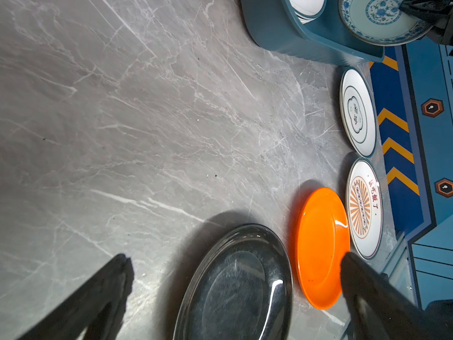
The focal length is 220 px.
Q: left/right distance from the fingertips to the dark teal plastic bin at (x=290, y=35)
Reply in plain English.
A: I need to move sideways to line up with the dark teal plastic bin, and the move is 64 millimetres right.
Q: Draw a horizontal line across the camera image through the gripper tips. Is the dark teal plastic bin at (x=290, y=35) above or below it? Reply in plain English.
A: In the camera image, the dark teal plastic bin at (x=290, y=35) is above the gripper tips.
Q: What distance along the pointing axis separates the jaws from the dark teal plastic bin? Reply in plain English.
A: The gripper's remaining advance to be level with the dark teal plastic bin is 203 millimetres.
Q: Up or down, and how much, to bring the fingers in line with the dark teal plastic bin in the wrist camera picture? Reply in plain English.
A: The gripper's vertical error to the dark teal plastic bin, expressed in its own frame, is 77 millimetres up.
